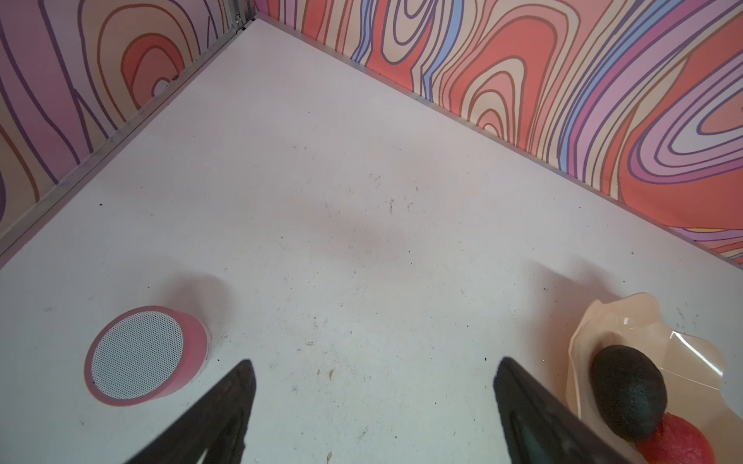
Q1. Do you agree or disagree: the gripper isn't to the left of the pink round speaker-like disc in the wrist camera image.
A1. agree

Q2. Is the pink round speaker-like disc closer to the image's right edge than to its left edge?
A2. no

